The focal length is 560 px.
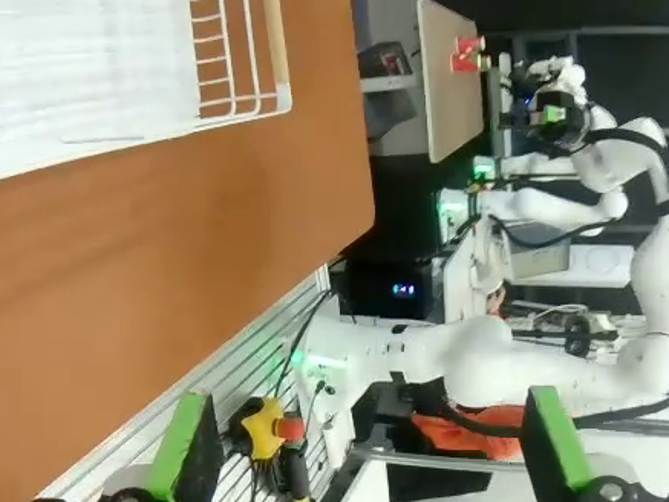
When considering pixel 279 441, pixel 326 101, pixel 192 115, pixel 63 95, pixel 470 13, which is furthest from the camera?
pixel 470 13

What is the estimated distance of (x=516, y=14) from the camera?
421.5 centimetres

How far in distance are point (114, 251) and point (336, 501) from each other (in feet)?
2.83

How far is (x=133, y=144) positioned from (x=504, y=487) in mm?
2848

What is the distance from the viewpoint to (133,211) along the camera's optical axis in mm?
540

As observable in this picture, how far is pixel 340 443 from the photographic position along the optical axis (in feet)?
3.94

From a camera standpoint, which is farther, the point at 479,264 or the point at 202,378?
the point at 479,264

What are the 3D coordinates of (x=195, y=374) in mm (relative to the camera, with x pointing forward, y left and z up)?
(764, 200, -175)

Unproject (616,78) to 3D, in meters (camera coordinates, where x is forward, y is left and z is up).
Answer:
(4.057, -2.333, 1.444)

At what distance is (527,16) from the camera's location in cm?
418.7

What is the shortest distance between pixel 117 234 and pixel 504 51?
4529mm

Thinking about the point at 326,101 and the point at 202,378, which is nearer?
the point at 202,378

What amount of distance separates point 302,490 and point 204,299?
1.669 ft

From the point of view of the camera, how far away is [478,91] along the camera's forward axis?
2.60 m

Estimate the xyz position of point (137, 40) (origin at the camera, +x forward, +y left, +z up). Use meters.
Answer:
(0.529, 0.209, 0.220)

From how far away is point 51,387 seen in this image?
0.44m

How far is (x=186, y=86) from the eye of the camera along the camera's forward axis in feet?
2.00

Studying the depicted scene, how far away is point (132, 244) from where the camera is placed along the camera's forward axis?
540mm

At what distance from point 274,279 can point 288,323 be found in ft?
0.77

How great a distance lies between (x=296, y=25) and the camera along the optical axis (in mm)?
850

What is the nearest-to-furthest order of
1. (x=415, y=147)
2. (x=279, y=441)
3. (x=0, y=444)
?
(x=0, y=444), (x=279, y=441), (x=415, y=147)

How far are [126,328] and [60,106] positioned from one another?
22.6 cm

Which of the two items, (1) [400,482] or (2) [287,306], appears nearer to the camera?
(2) [287,306]
